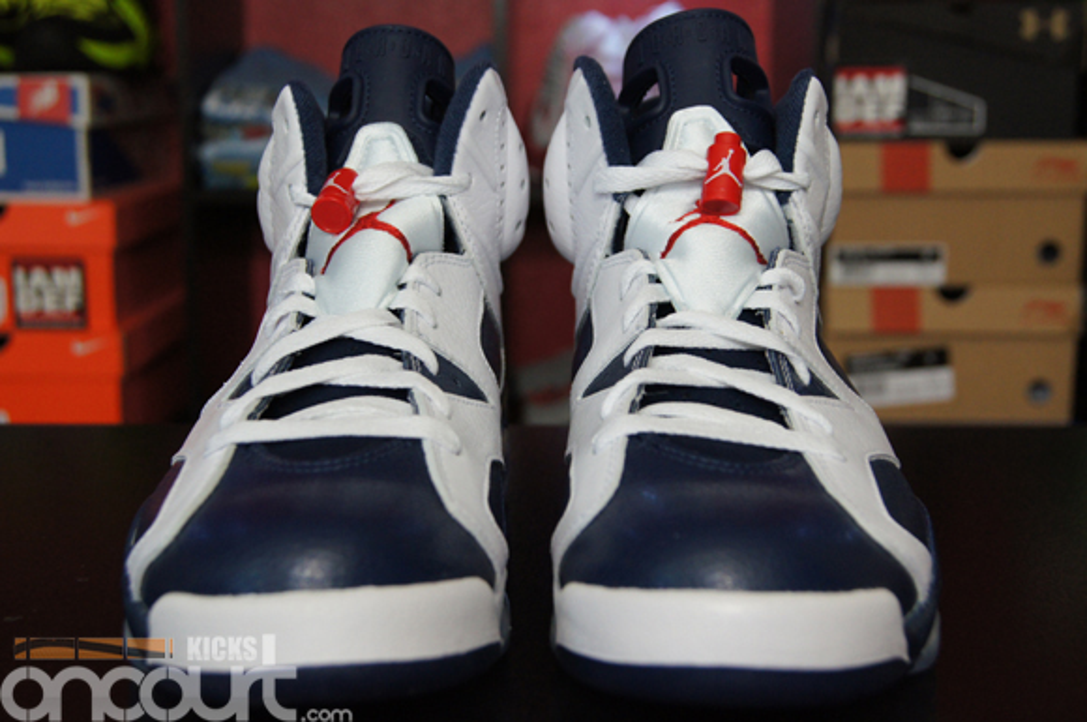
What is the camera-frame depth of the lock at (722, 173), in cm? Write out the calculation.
Edges: (731, 131), (718, 216)
True span parallel to the image plane ≈ 2.7 cm
Span in the image = √((731 - 718)² + (216 - 131)²) = 86 px
Focal length ≈ 1570 px
Distance = focal length · true span / span in the image = 1570 · 2.7 / 86 = 49.3 cm
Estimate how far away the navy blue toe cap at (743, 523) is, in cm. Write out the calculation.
Edges: (591, 518), (929, 546)
True span parallel to the image plane ≈ 9.0 cm
Span in the image = √((929 - 591)² + (546 - 518)²) = 339 px
Distance = focal length · true span / span in the image = 1570 · 9.0 / 339 = 41.7 cm
